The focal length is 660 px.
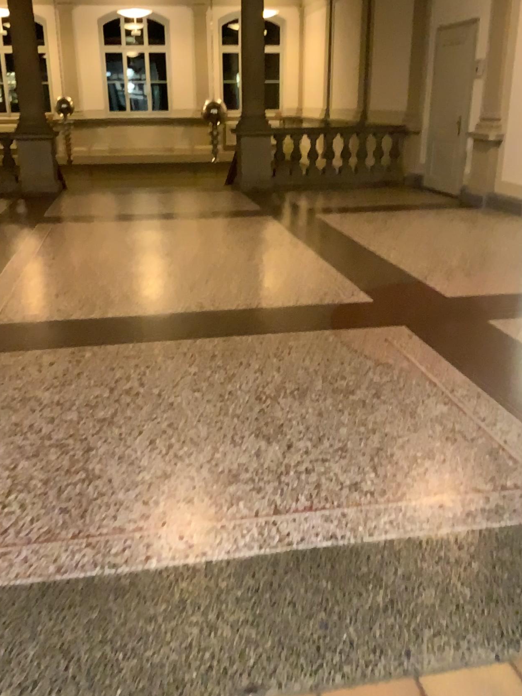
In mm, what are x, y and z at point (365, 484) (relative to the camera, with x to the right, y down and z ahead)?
(387, 504, 2463)

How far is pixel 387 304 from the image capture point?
4556mm

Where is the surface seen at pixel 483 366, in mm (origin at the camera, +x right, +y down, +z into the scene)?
(1172, 96, 3508)

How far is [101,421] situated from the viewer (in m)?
2.94

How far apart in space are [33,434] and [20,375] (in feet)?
2.27

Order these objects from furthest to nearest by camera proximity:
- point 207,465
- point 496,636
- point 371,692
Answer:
point 207,465
point 496,636
point 371,692

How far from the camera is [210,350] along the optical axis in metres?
3.76

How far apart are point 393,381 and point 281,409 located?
652mm

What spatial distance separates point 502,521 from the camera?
2241mm

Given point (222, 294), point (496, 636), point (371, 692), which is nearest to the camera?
point (371, 692)

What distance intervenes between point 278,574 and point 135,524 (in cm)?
53

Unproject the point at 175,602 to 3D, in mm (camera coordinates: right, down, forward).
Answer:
(-242, 724, 1894)

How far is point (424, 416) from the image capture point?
2.99 metres

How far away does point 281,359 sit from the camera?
3.63 metres

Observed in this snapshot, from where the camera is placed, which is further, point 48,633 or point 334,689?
point 48,633

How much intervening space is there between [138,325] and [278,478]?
1864 millimetres

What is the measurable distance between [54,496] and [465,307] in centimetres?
306

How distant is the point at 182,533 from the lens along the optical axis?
7.20 ft

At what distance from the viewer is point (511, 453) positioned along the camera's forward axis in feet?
8.76

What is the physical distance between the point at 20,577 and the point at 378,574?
108cm

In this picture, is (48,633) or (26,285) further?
(26,285)

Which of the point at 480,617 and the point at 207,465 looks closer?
the point at 480,617

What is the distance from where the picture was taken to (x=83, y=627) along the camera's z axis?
1804mm
